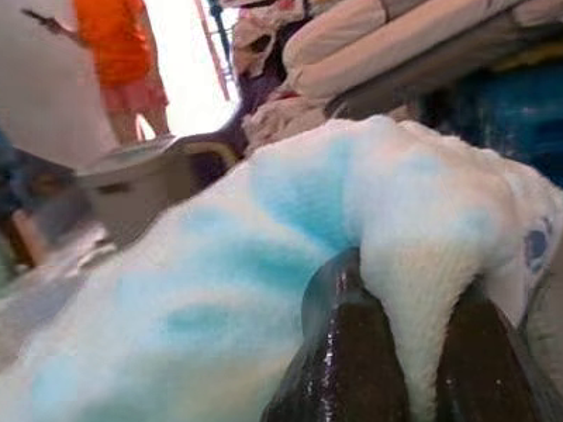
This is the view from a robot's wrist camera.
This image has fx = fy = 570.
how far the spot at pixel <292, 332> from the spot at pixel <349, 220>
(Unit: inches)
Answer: 1 inch
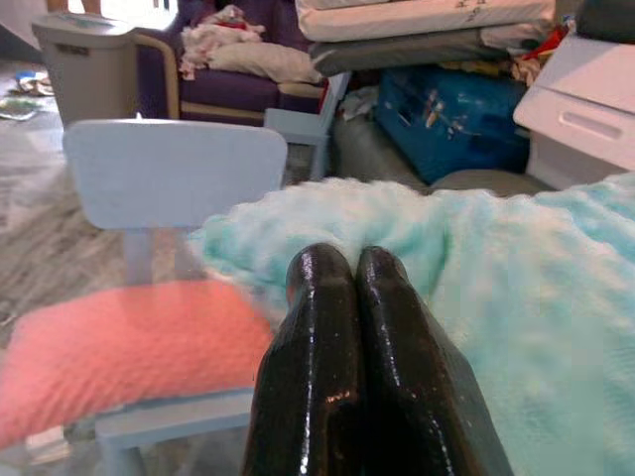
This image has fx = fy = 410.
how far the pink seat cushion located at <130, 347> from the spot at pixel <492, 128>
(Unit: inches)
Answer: 35 inches
